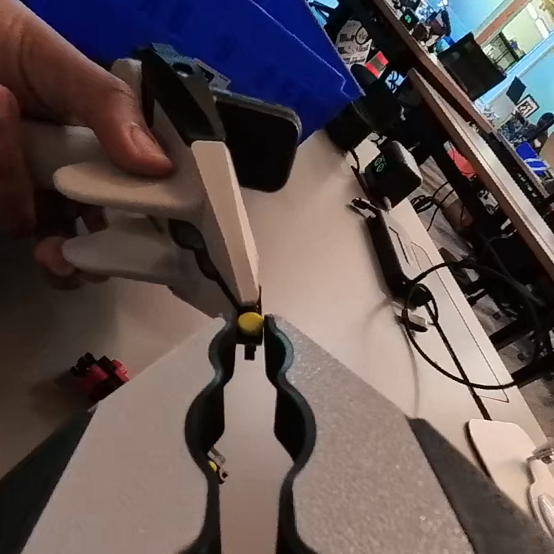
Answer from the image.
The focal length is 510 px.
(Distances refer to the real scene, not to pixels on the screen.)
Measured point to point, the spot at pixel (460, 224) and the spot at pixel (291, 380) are 504.8 cm apart.
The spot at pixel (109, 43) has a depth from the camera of 40.6 cm.
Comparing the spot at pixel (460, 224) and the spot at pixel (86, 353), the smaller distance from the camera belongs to the spot at pixel (86, 353).
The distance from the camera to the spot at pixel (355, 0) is 285.7 cm.
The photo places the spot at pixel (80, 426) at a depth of 8.7 cm.
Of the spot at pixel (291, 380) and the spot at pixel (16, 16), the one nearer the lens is the spot at pixel (291, 380).
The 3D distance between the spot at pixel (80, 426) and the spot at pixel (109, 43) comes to 38.4 cm.
